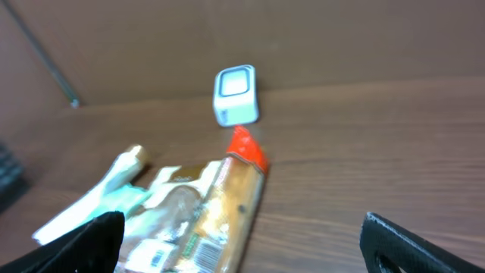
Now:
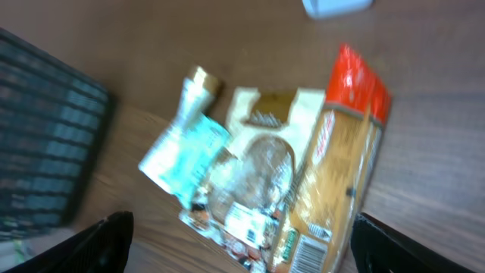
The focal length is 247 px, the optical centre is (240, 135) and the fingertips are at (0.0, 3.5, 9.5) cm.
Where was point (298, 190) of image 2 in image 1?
[202, 207]
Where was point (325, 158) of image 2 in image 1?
[224, 183]
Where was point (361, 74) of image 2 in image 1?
[249, 139]
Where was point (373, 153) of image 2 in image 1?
[257, 189]
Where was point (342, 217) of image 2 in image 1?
[235, 226]
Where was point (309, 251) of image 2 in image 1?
[208, 250]
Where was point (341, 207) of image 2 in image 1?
[234, 218]
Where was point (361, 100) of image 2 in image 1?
[248, 153]
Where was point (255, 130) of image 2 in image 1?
[173, 184]
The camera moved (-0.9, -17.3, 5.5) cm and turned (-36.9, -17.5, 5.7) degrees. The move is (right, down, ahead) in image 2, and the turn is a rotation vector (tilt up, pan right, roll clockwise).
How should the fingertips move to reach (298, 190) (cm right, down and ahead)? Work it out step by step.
Match in image 1: (202, 207)
Lens distortion: small
Without the rotation = (202, 207) rotated by (36.9, 17.5, -5.7) degrees = (280, 40)
Parallax in y = 40 - 190 = -150 px
Pixels from centre = 40 - 135 = -95 px
Depth = (focal length × move down - pixels from centre × move ahead) / parallax = (247 × (-17.3) - (-95) × 5.5) / (-150) = (-4273.1 - (-522.5)) / (-150) = -3750.6 / (-150) = 25.0 cm
Right of the camera = (x - centre x) × depth / focal length = (298 - 240) × 25.0 / 247 = 5.9 cm
Down from the camera = (y - centre y) × depth / focal length = (190 - 135) × 25.0 / 247 = 5.6 cm
From the fingertips = (right, down, depth) - fingertips = (5.9, 5.6, 25.0) - (0.0, 3.5, 9.5) = (5.9, 2.1, 15.5) cm
Is that point where the fingertips would close? no
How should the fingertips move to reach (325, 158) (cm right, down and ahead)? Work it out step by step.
Match in image 1: (224, 183)
Lens distortion: small
Without the rotation = (224, 183) rotated by (36.9, 17.5, -5.7) degrees = (302, 10)
Parallax in y = 10 - 158 = -148 px
Pixels from centre = 10 - 135 = -125 px
Depth = (focal length × move down - pixels from centre × move ahead) / parallax = (247 × (-17.3) - (-125) × 5.5) / (-148) = (-4273.1 - (-687.5)) / (-148) = -3585.6 / (-148) = 24.2 cm
Right of the camera = (x - centre x) × depth / focal length = (325 - 240) × 24.2 / 247 = 8.3 cm
Down from the camera = (y - centre y) × depth / focal length = (158 - 135) × 24.2 / 247 = 2.3 cm
From the fingertips = (right, down, depth) - fingertips = (8.3, 2.3, 24.2) - (0.0, 3.5, 9.5) = (8.3, -1.2, 14.7) cm
Is that point where the fingertips would close? no
